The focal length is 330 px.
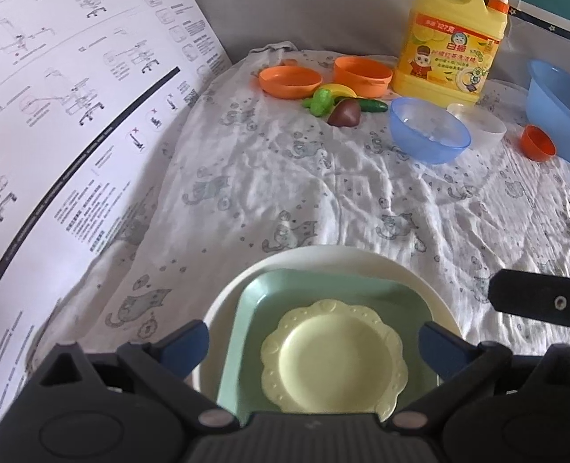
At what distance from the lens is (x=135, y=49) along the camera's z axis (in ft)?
1.245

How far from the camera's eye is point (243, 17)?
56.8 centimetres

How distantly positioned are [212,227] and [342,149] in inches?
6.91

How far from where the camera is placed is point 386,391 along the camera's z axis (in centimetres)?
19.1

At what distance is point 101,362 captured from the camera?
0.272 ft

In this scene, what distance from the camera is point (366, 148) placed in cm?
37.9

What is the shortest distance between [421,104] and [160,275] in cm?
36.7

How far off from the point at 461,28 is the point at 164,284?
0.507m

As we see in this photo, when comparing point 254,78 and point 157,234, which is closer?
point 157,234

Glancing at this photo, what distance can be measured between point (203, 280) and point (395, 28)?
0.571 metres

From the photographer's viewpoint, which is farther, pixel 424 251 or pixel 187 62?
pixel 187 62

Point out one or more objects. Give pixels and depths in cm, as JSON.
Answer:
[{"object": "banana", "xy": [339, 89], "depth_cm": 43.1}, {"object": "wrinkled white cloth", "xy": [354, 198], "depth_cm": 32.2}, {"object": "cucumber", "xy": [374, 105], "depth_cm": 42.8}, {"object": "yellow detergent jug", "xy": [453, 38], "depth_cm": 38.3}]

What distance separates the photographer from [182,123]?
0.436 m

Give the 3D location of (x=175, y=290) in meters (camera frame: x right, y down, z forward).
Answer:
(-0.091, 0.048, 0.257)

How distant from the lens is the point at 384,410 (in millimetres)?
180

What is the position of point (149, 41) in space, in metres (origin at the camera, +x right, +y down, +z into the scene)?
(-0.208, -0.283, 0.406)

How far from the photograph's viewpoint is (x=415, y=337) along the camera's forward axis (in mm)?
215

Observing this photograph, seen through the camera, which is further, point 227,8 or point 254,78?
point 227,8
